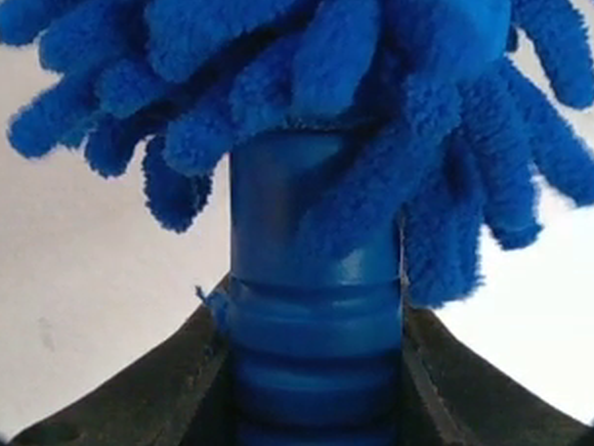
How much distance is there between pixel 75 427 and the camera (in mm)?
79

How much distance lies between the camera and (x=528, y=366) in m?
0.430

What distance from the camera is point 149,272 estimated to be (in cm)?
44.3

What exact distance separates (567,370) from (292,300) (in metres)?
0.367

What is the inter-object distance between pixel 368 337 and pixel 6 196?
0.393 m

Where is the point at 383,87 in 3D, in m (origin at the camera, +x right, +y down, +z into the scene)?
(0.010, -0.016, 0.091)

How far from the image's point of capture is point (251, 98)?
3.49 inches

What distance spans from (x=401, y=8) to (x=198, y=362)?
51mm

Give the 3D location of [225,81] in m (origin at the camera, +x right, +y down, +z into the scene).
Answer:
(-0.009, -0.018, 0.095)

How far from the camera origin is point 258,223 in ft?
0.338

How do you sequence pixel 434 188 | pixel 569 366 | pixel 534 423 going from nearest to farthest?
pixel 534 423
pixel 434 188
pixel 569 366

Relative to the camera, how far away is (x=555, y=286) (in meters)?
0.438

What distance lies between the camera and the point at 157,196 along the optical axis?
0.372 feet

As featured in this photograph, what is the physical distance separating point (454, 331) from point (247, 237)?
1.143 feet

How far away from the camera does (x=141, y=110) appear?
0.338ft

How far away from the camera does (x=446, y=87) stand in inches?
3.48

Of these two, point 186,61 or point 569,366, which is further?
point 569,366

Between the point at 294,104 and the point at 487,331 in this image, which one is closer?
the point at 294,104

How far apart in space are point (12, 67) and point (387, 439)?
42.5 cm

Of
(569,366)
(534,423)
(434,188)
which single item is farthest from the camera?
(569,366)

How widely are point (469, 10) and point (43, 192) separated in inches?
15.85

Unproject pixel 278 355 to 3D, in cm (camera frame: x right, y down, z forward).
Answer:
(-0.2, 1.8, 10.3)
